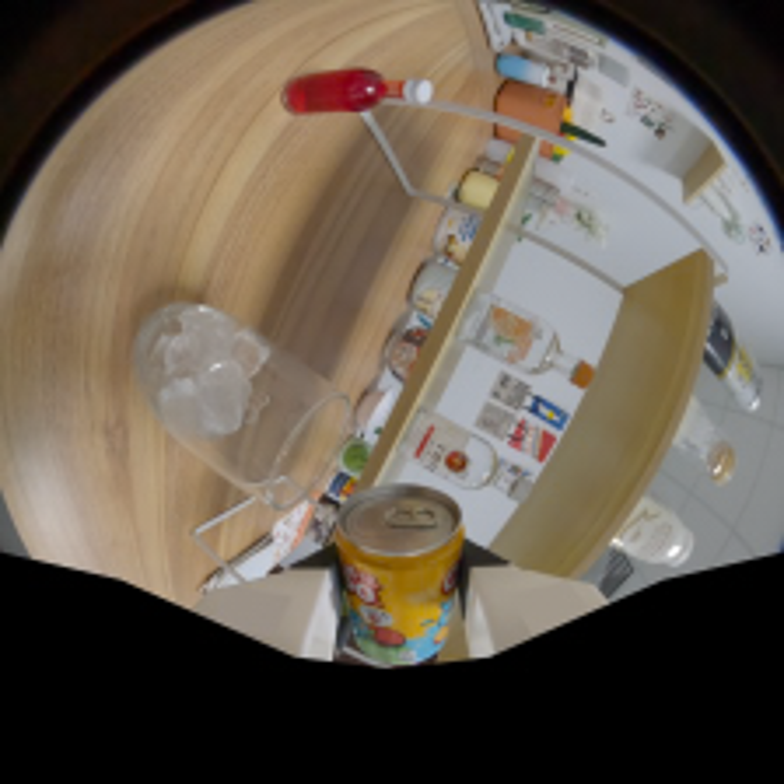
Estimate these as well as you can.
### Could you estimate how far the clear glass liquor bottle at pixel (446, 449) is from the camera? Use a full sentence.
Seen from the camera, the clear glass liquor bottle at pixel (446, 449) lies at a depth of 19.3 cm.

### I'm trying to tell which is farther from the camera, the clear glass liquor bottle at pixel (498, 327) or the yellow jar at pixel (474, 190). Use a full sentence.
Between the clear glass liquor bottle at pixel (498, 327) and the yellow jar at pixel (474, 190), the greater distance from the camera belongs to the yellow jar.

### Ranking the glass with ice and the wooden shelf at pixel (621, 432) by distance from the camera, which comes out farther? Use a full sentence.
Seen from the camera, of the glass with ice and the wooden shelf at pixel (621, 432) the further one is the wooden shelf.

